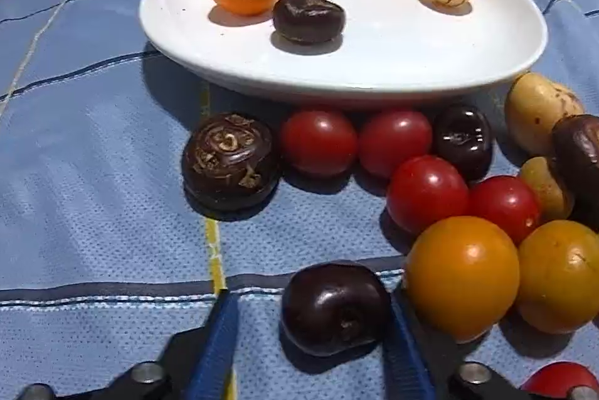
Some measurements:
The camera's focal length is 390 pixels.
Question: If you had to point to where the pale yellow fruit at (539, 101) isn't, would you point left or right of centre?
Answer: left

Question: Of the two upright gridlines in a rule-of-thirds overlay, which one, right or left, is closer to the white plate at (403, 50)?
Answer: right

Question: If the white plate at (403, 50) were dragged vertically to the bottom of the photo, would the bottom-left quarter contain it?
Answer: no

Question: Is a small rightward camera yaw a good way to centre the pale yellow fruit at (539, 101)?
Answer: yes

